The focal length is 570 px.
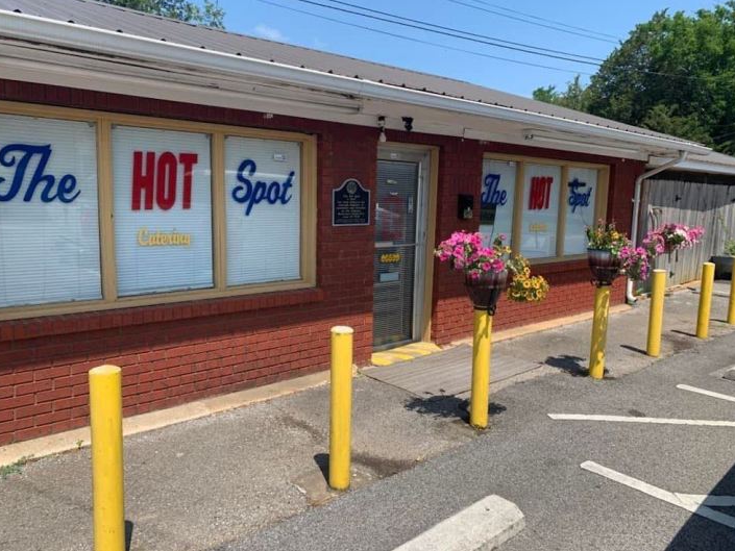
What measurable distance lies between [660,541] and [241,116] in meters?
4.13

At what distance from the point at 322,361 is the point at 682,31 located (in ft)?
146

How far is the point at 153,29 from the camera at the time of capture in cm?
443

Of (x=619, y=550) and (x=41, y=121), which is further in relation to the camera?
(x=41, y=121)

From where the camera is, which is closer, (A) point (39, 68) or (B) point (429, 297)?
(A) point (39, 68)

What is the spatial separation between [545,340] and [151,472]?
5.21 meters

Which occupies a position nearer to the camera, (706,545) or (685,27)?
(706,545)

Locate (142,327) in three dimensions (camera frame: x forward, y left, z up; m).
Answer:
(4.40, 1.73, -0.40)

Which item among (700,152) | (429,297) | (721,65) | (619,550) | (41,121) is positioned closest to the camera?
(619,550)

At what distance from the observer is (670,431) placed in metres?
4.57

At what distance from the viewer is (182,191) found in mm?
4650

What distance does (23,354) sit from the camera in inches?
152

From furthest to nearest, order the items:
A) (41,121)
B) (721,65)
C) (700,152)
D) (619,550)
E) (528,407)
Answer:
(721,65)
(700,152)
(528,407)
(41,121)
(619,550)

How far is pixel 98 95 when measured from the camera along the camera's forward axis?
13.1 ft

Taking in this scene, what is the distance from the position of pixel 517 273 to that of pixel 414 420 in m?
1.43

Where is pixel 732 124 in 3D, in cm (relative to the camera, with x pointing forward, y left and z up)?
(3431, -2174, 901)

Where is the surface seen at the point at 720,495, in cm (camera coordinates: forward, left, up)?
(361, -221, -137)

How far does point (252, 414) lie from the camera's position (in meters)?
4.64

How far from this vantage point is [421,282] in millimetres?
6730

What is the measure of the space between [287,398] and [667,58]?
143 feet

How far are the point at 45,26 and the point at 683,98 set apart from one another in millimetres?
42919

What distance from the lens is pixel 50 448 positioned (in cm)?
389

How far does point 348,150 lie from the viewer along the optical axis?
5.47 m
